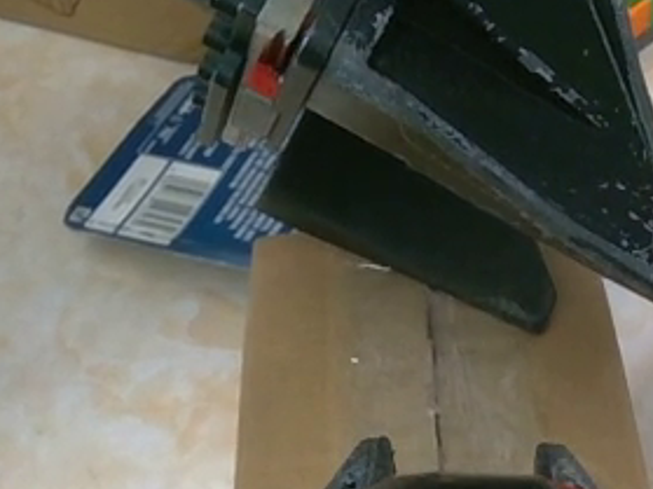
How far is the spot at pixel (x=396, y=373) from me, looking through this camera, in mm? 250 millimeters
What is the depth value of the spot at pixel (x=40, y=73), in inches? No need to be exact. 22 inches
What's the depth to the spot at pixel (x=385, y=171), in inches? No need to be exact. 10 inches
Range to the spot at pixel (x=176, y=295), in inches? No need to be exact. 17 inches
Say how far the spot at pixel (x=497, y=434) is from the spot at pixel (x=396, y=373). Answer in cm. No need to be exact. 3 centimeters
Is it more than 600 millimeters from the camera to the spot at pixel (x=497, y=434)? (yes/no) No
